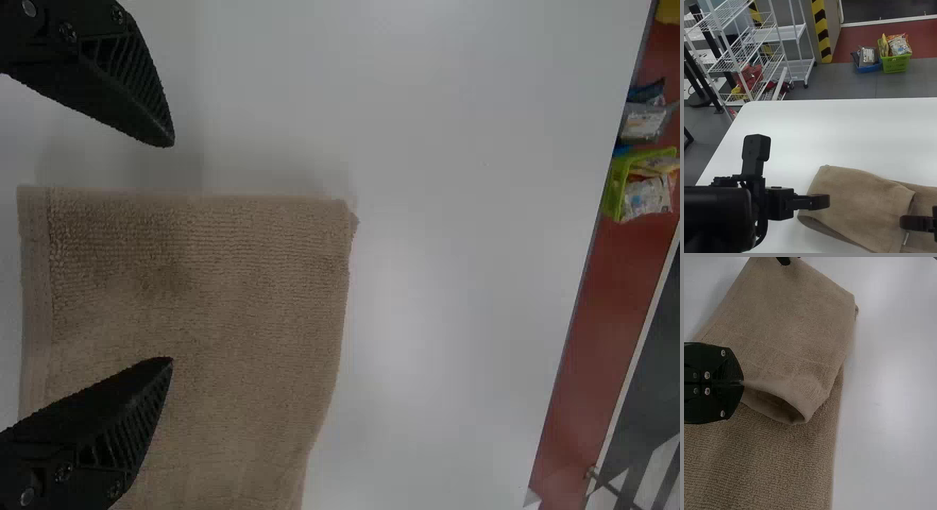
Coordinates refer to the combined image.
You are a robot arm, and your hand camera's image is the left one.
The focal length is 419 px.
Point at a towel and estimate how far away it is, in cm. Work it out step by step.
Location: (213, 308)
Opposite edges: (22, 346), (339, 358)
Span in the image = √((339 − 22)² + (358 − 346)²) = 317 px
Physical span ≈ 17.6 cm
Distance from the camera = focal length × physical span / span in the image = 419 × 17.6 / 317 = 23.3 cm
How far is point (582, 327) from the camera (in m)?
2.29
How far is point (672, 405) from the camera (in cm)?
345.1
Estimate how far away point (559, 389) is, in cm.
239.5
